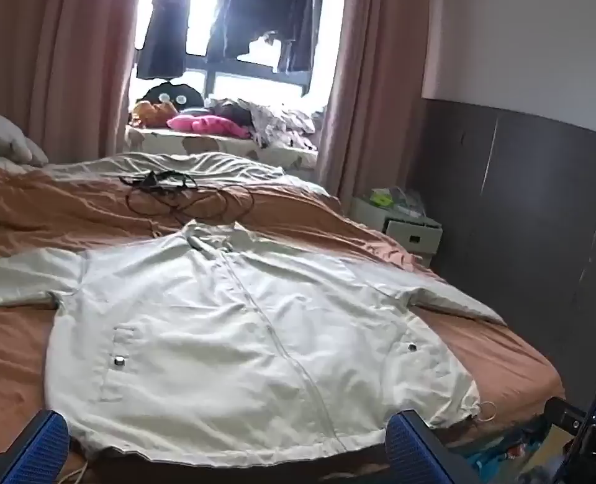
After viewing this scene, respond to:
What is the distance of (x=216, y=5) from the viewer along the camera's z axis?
2188mm

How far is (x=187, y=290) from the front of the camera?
2.205 ft

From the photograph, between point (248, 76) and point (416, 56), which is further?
point (248, 76)

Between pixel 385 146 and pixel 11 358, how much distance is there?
2193mm

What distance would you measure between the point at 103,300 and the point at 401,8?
2.308 m

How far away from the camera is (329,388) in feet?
1.463

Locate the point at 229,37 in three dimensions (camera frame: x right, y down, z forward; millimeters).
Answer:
(-355, -1278, 2095)

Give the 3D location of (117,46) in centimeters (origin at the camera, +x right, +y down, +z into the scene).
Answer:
(-81.1, -99.5, 153.9)

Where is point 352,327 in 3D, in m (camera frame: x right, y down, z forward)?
(0.097, 0.145, 0.645)

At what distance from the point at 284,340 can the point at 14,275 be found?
50.9 cm

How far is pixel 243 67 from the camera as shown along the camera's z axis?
2.714 metres

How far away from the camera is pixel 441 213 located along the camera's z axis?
214.4cm

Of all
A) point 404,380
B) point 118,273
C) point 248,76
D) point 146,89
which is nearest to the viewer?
point 404,380

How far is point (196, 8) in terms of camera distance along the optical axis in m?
2.253

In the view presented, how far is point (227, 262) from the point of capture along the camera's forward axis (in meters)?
0.845

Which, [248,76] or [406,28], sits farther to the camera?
[248,76]

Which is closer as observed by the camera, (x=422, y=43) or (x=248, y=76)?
(x=422, y=43)

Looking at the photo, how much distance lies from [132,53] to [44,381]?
176.8 cm

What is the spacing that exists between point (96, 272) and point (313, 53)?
84.06 inches

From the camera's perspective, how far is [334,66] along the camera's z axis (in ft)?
6.550

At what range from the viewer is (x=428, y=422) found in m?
0.439

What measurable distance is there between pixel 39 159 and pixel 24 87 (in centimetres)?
52.8

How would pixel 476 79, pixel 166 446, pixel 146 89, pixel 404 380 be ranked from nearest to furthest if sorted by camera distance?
pixel 166 446 < pixel 404 380 < pixel 476 79 < pixel 146 89
